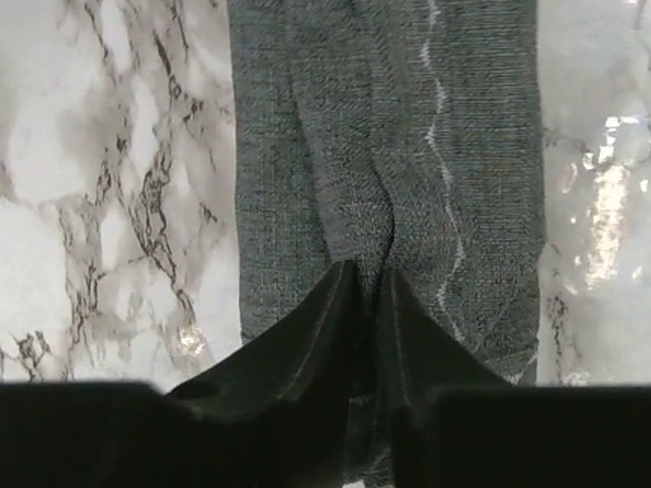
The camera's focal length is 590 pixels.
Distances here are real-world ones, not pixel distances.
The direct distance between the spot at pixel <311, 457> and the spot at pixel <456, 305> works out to 8 centimeters.
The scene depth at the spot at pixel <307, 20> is 15 centimeters.
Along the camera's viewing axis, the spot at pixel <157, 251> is 21 centimeters out.
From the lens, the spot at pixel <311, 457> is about 8 centimeters away.
